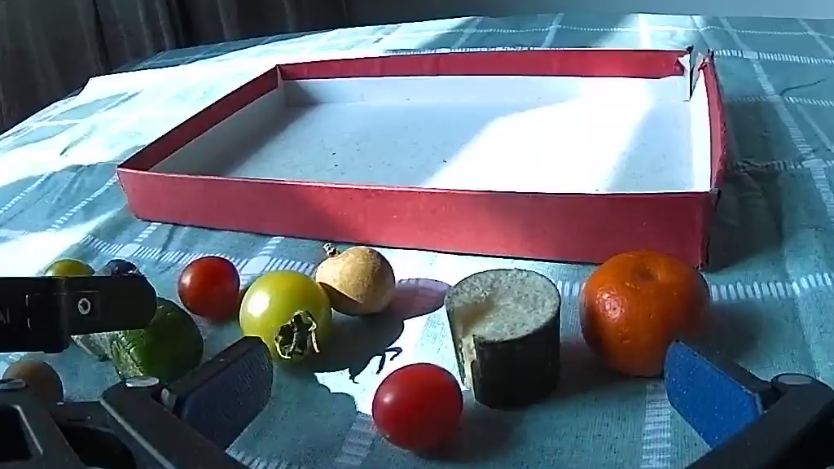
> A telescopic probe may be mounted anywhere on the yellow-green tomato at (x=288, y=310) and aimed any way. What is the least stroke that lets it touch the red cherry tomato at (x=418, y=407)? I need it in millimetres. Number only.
40
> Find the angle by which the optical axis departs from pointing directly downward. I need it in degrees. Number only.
59
